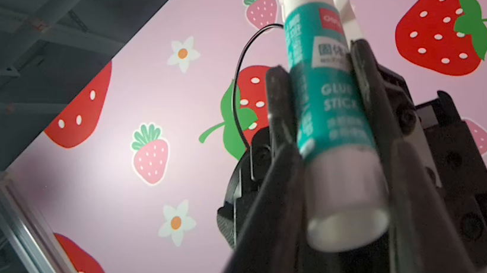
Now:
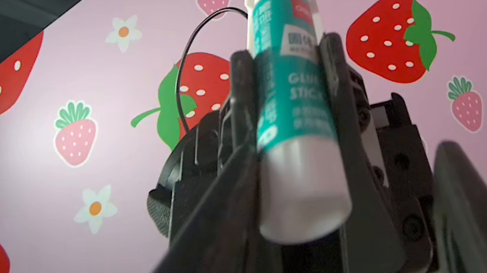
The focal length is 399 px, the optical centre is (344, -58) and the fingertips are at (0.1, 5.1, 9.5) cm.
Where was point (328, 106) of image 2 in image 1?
[364, 114]
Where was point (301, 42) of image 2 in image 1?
[331, 53]
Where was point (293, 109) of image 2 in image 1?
[328, 121]
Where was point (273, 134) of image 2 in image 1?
[311, 147]
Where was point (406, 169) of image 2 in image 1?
[458, 166]
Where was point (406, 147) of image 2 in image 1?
[457, 145]
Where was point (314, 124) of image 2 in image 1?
[349, 133]
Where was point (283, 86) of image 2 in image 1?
[317, 99]
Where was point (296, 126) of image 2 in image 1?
[333, 137]
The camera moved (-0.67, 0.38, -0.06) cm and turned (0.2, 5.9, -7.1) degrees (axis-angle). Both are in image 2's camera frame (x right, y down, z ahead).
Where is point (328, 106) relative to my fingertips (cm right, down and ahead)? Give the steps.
Match in image 1: (364, 114)
Lens distortion: small
Without the rotation = (364, 114) rotated by (-0.2, -5.9, 7.1) degrees = (301, 115)
Disparity in x = 301 - 328 = -27 px
Pixels from centre = 301 - 344 = -43 px
Depth = (focal length × move right - pixels from centre × move ahead) / disparity = (399 × (-0.67) - (-43) × (-0.06)) / (-27) = (-267.33 - 2.58) / (-27) = -269.91 / (-27) = 10.0 cm
Right of the camera ≈ -0.4 cm
Down from the camera ≈ 3.8 cm
From the fingertips = (right, down, depth) - fingertips = (-0.4, 3.8, 10.0) - (0.1, 5.1, 9.5) = (-0.5, -1.3, 0.5) cm
Between the fingers? maybe
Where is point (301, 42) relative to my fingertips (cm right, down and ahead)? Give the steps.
Match in image 1: (331, 53)
Lens distortion: small
Without the rotation = (331, 53) rotated by (-0.2, -5.9, 7.1) degrees = (276, 51)
Disparity in x = 276 - 301 = -25 px
Pixels from centre = 276 - 344 = -68 px
Depth = (focal length × move right - pixels from centre × move ahead) / disparity = (399 × (-0.67) - (-68) × (-0.06)) / (-25) = (-267.33 - 4.08) / (-25) = -271.41 / (-25) = 10.9 cm
Right of the camera ≈ -1.2 cm
Down from the camera ≈ 2.5 cm
From the fingertips = (right, down, depth) - fingertips = (-1.2, 2.5, 10.9) - (0.1, 5.1, 9.5) = (-1.3, -2.6, 1.4) cm
Between the fingers? no
